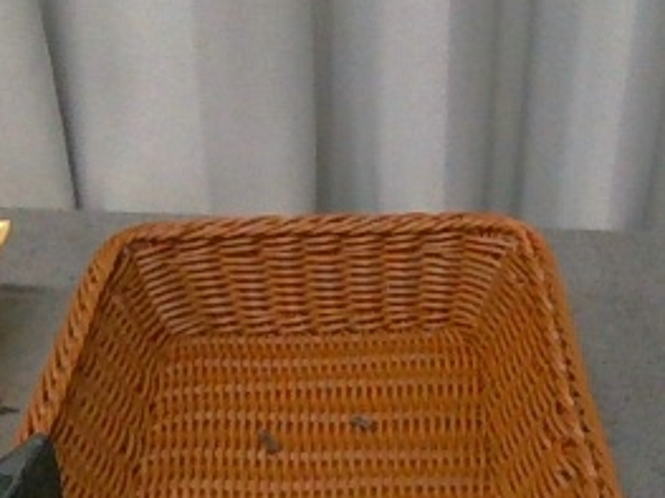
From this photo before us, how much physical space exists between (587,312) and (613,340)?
0.096ft

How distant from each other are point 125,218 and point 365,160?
17.1cm

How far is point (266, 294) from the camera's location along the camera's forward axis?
560 millimetres

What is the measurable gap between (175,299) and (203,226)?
4.4cm

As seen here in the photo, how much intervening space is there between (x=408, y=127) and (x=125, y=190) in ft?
0.676

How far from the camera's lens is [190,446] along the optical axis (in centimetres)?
48.6

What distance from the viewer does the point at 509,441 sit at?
46.5cm

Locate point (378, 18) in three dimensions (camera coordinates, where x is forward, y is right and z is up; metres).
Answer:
(0.637, 0.029, 0.146)

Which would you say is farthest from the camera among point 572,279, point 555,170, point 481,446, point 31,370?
point 555,170

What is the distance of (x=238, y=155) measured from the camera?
2.215ft

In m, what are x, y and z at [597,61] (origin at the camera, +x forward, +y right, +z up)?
(0.641, 0.171, 0.121)

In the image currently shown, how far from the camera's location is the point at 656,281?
625mm

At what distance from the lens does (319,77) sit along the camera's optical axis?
66.9 centimetres

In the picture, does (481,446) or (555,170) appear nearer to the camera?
(481,446)

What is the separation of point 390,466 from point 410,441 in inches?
0.80

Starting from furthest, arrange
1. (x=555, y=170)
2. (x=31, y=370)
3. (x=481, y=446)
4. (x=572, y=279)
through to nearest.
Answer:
(x=555, y=170) → (x=572, y=279) → (x=31, y=370) → (x=481, y=446)

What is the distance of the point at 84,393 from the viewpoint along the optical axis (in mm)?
459

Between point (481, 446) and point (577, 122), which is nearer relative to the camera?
point (481, 446)

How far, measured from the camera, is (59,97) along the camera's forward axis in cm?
69.2

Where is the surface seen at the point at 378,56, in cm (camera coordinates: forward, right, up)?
(65.1, 3.0, 12.5)

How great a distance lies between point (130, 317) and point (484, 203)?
11.44 inches

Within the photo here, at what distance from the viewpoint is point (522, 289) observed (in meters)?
0.510
